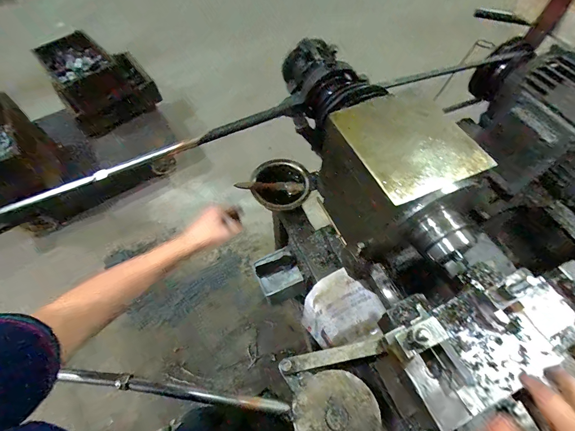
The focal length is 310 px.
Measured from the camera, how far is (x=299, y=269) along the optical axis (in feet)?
2.256

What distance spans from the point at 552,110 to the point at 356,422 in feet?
1.815

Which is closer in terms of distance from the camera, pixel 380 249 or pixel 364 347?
pixel 364 347

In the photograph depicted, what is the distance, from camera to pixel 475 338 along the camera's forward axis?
38.3 centimetres

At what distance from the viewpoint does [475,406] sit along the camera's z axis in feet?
1.126

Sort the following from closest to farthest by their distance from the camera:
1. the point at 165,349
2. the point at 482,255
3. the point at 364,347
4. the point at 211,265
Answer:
the point at 364,347 → the point at 482,255 → the point at 165,349 → the point at 211,265

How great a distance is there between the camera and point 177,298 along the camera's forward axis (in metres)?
1.322

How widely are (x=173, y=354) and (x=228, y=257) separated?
0.442 meters

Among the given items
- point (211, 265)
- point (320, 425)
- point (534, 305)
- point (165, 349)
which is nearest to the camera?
point (320, 425)

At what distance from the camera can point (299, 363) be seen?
15.54 inches

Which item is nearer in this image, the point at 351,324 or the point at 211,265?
the point at 351,324

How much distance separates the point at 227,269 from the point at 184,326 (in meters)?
0.289

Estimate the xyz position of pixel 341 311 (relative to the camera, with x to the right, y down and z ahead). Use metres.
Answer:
(0.100, 0.179, 0.587)

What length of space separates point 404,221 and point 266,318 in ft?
3.353

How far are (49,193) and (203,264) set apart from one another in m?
0.903

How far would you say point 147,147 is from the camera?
0.528m

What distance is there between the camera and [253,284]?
4.563 ft

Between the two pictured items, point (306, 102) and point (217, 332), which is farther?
point (217, 332)

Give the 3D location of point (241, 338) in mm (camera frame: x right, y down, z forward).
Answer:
(-187, 499, 1274)

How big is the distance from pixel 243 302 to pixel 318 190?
84.8cm

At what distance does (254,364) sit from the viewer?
1192mm

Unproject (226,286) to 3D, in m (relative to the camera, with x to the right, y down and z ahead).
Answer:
(-0.269, 0.312, 1.386)

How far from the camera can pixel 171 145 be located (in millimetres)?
544
